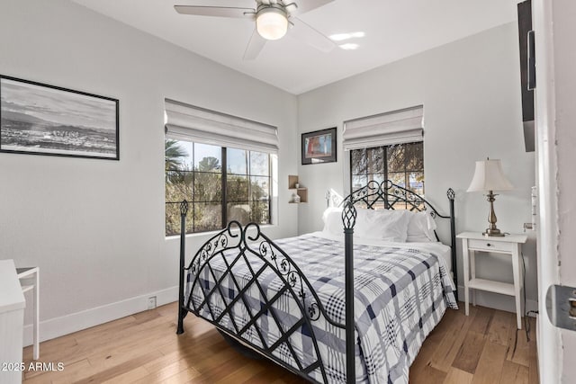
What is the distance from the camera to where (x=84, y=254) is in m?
2.46

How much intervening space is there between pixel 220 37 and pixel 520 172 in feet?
10.7

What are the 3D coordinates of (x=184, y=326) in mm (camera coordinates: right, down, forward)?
(-902, 1171, 2436)

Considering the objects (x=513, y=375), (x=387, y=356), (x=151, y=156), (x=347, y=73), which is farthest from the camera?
(x=347, y=73)

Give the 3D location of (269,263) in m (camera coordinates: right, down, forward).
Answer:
(-0.11, 0.43, 1.68)

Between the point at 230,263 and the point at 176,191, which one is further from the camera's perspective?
the point at 176,191

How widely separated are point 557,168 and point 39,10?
3.37m

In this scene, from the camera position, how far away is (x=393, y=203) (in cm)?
351

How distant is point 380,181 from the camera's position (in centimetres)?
368

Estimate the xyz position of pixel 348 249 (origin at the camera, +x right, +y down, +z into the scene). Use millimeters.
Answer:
(290, 275, 1341)

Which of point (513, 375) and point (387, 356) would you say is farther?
point (513, 375)

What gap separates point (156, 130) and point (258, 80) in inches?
68.4

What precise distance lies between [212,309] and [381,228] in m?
1.82

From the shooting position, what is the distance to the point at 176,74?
3129mm

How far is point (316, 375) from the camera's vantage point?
4.75ft

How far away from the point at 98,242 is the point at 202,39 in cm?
229

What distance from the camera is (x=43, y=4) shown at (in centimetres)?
230

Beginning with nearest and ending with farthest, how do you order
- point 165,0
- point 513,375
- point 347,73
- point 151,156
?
1. point 513,375
2. point 165,0
3. point 151,156
4. point 347,73

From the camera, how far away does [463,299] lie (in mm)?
2916

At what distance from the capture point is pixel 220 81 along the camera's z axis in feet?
11.7

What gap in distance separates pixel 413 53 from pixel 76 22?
3.44 meters

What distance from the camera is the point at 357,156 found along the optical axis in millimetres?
3945

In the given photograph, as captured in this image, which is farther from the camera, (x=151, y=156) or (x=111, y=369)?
(x=151, y=156)
